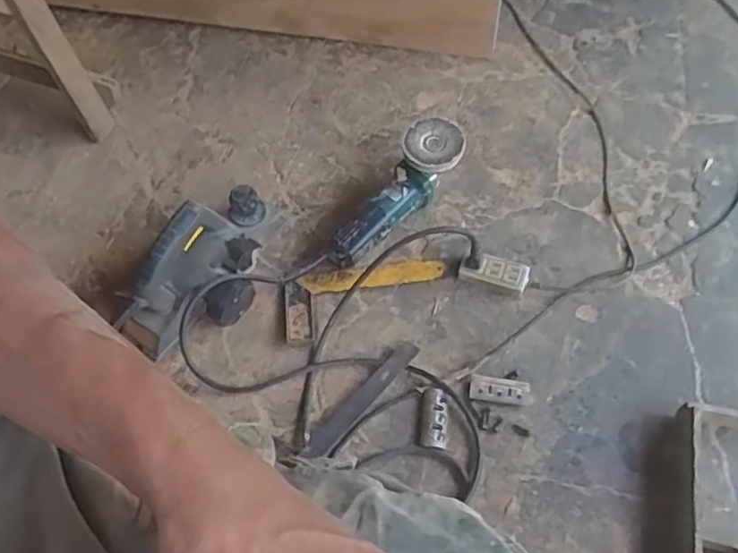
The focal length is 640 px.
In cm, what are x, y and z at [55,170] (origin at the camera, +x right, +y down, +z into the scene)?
(-57.7, -19.5, 118.2)

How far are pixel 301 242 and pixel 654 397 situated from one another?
0.56m

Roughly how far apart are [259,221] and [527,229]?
1.403 feet

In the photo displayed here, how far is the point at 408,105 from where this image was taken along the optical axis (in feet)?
3.97

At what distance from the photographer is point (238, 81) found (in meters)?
1.27

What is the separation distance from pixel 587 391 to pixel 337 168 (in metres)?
0.53

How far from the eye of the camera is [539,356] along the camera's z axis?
0.91 meters

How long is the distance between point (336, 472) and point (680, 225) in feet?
2.87

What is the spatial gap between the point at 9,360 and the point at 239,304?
62.4 centimetres

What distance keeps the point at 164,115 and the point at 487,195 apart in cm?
62.0

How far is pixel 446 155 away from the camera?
3.227ft

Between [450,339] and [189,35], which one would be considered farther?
[189,35]

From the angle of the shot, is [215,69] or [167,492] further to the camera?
[215,69]

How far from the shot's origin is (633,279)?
973 millimetres

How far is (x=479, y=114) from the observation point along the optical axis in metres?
1.19

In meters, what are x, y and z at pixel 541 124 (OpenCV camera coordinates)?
(0.317, -0.279, 1.182)

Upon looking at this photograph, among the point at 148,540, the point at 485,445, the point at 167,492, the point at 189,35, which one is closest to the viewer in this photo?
the point at 167,492

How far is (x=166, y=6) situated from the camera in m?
1.28

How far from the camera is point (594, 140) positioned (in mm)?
1161

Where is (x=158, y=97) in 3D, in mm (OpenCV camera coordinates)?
(-401, -341, 1222)

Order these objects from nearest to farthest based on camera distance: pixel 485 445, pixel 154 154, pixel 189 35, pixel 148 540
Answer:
1. pixel 148 540
2. pixel 485 445
3. pixel 154 154
4. pixel 189 35

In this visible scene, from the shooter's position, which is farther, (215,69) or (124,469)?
(215,69)

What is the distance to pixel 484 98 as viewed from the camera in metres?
1.21
